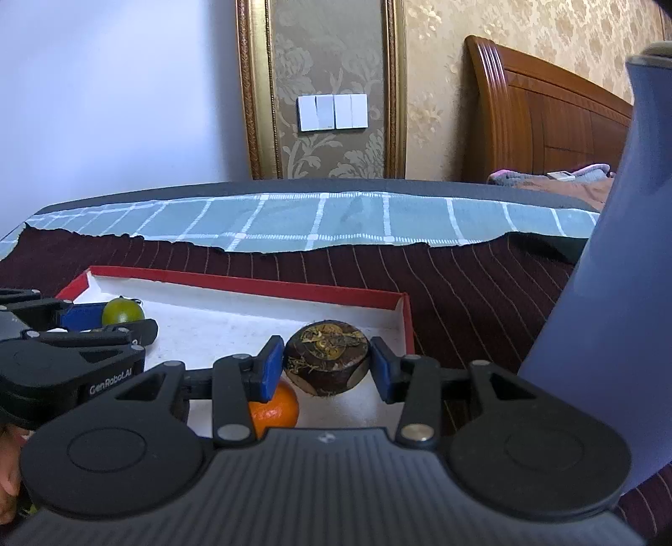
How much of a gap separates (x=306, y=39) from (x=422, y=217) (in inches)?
21.71

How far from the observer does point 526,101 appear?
0.73 metres

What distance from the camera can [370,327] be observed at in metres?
0.23

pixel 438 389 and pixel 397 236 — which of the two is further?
pixel 397 236

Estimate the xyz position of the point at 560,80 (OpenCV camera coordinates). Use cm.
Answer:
(84.0, -66.2, 73.0)

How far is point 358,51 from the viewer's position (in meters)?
0.64

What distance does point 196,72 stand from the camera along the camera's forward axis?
2.179 ft

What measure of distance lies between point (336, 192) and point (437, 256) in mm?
203

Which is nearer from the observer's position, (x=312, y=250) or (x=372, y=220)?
(x=312, y=250)

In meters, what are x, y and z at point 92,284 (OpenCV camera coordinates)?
(-0.248, 0.020, 0.265)

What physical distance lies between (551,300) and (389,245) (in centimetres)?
18.0

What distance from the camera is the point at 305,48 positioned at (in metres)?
0.62

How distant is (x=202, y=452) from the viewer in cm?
4.8

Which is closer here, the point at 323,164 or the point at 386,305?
the point at 386,305

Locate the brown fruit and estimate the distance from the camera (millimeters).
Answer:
[326,363], 122 millimeters

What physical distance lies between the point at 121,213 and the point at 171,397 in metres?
0.55

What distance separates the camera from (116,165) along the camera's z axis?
29.35 inches

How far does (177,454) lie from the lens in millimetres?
46
